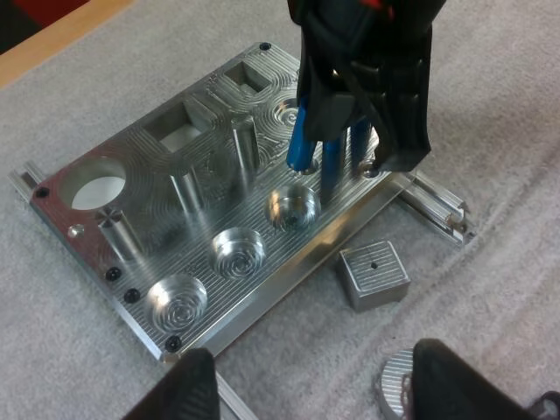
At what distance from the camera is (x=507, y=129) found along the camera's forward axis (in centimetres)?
48.2

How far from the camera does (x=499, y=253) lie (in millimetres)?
416

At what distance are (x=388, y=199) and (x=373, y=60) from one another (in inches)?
7.14

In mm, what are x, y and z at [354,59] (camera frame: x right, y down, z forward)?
(30, -74, 246)

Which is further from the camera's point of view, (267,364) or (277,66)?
(277,66)

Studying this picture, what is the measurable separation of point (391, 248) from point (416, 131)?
0.514 feet

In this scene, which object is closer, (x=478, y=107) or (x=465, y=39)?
(x=478, y=107)

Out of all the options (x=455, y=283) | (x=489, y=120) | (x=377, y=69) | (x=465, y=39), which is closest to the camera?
(x=377, y=69)

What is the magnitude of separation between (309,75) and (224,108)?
0.159 metres

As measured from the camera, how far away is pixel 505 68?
0.523m

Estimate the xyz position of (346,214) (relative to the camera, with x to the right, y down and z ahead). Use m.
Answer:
(0.040, -0.003, 0.379)

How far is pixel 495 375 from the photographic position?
0.366 meters

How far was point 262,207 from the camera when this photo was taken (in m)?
0.382

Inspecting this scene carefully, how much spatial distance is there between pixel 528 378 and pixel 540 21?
382 mm

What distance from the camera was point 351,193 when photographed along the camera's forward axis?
0.384 m

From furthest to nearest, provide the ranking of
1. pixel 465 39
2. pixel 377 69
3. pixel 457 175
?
pixel 465 39, pixel 457 175, pixel 377 69

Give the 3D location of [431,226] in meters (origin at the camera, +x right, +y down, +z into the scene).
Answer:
(0.113, 0.005, 0.428)

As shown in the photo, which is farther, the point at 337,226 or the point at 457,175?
the point at 457,175

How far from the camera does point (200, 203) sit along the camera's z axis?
1.248ft

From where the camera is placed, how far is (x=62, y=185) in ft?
1.330

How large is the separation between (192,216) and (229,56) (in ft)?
0.795

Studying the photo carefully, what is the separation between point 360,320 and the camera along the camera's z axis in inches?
15.41

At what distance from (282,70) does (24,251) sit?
26.2cm
